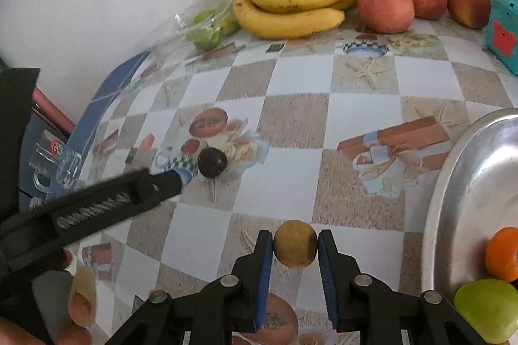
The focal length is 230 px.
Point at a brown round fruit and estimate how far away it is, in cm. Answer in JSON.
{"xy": [294, 245], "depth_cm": 11.2}
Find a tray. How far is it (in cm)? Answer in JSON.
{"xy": [488, 178], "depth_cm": 13.2}
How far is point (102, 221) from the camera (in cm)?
7.4
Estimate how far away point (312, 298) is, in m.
0.14
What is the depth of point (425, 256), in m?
0.10
